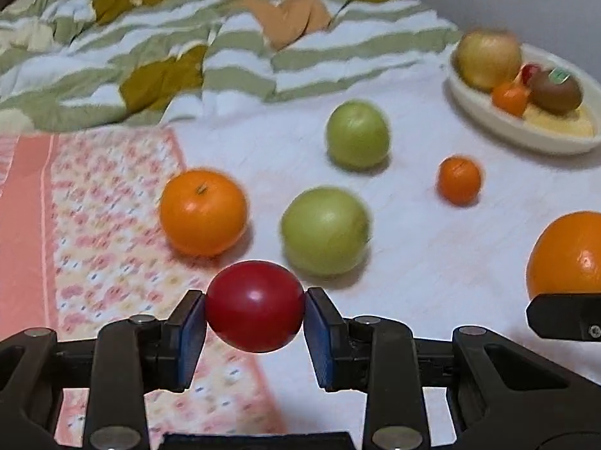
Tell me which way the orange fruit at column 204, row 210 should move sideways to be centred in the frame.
right

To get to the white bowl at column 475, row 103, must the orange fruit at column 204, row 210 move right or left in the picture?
right

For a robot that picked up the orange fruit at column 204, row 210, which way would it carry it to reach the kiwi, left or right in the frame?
right

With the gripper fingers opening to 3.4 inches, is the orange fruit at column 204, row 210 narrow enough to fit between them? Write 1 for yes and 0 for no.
1

